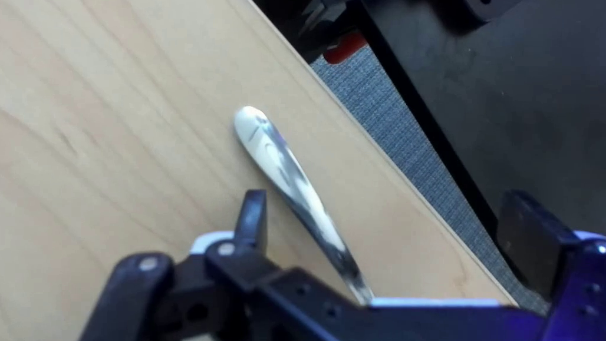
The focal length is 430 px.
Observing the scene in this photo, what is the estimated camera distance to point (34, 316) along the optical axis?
13.8 cm

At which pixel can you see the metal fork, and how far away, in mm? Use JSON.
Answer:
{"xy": [298, 188], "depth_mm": 161}

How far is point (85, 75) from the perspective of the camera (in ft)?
0.487

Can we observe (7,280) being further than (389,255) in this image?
No

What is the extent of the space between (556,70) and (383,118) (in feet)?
2.478

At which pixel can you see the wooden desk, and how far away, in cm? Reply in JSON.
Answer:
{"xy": [68, 119], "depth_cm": 14.6}

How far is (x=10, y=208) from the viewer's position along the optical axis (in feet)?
0.455

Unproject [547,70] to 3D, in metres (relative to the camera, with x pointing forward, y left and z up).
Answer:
(0.249, -0.142, 0.058)

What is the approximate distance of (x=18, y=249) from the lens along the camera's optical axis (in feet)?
0.454

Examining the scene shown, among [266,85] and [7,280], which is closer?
[7,280]

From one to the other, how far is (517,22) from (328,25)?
0.356ft

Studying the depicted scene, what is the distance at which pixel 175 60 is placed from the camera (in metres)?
0.158

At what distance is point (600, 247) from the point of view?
117 millimetres

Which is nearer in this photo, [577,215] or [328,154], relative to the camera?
[328,154]

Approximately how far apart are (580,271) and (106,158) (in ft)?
0.466

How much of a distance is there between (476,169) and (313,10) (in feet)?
0.389

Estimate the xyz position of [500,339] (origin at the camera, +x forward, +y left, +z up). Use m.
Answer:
(0.087, -0.039, -0.033)

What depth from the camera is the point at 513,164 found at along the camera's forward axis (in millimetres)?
237

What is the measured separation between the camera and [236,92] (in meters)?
0.164
